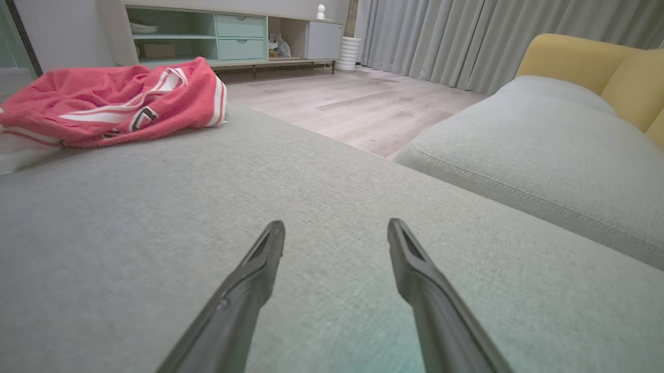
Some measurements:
### Distance of the point at <76, 148> from the lens?
About 0.25 m

### Along the viewing direction, how far away is the point at <393, 101>?
About 2.14 m

### Find the distance between the point at <466, 18> and the camera.
About 2.75 m

### From the point at <393, 101>, how far is the point at <85, 16>?
About 2.14 m

### What's the camera depth reading for the point at <561, 60>?
About 1.89 m

### is the point at <318, 50> closer than 6 m to the camera
Reply YES or NO.
YES

